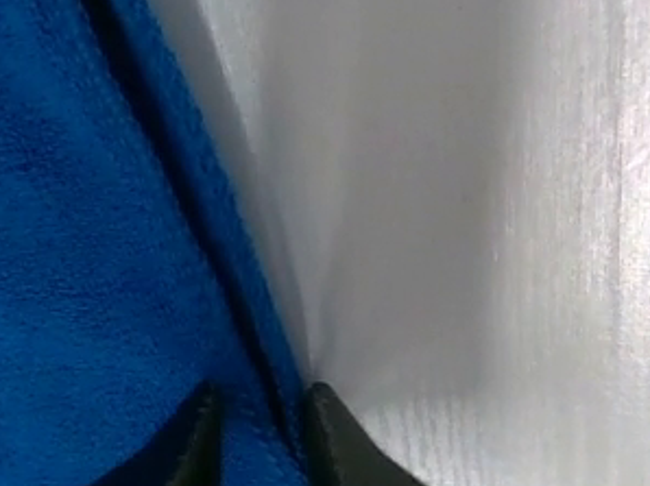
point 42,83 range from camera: 0.13m
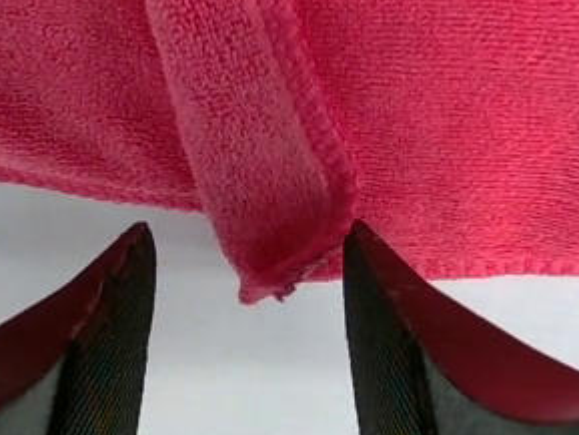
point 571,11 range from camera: 0.14m
